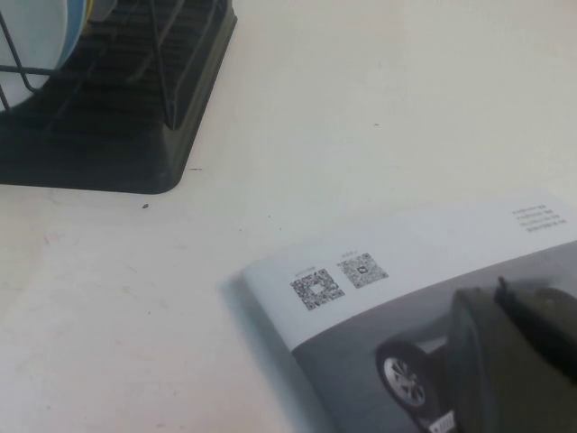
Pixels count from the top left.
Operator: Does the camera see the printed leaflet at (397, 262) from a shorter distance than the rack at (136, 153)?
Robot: Yes.
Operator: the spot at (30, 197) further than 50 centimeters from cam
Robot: No.
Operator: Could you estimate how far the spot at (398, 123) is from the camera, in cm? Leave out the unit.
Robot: 41.3
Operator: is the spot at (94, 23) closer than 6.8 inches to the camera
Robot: No.
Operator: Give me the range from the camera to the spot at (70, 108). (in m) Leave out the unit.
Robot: 0.340
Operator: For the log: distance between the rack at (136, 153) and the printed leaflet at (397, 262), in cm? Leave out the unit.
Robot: 16.5
